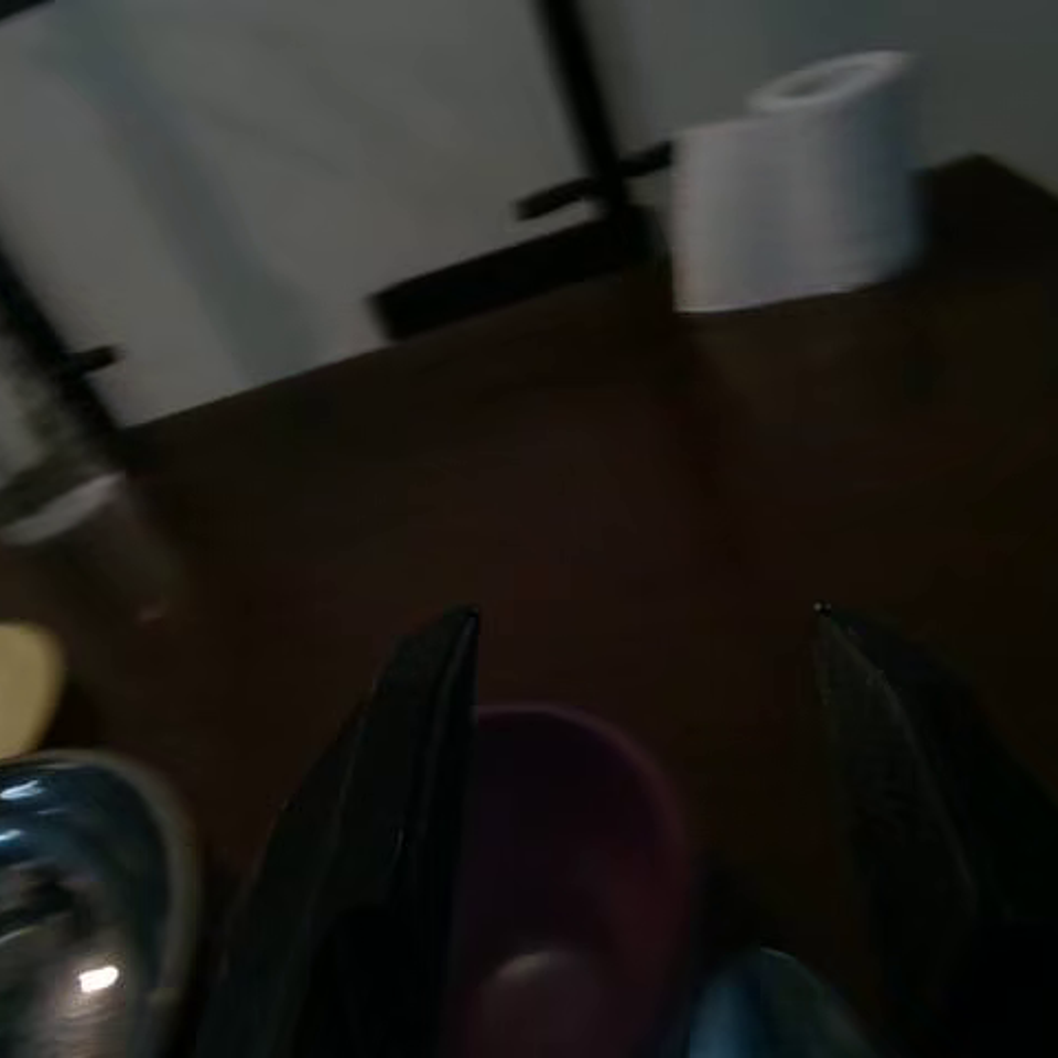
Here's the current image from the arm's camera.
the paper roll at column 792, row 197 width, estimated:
10.8 centimeters.
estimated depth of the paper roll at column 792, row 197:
40.6 centimeters.
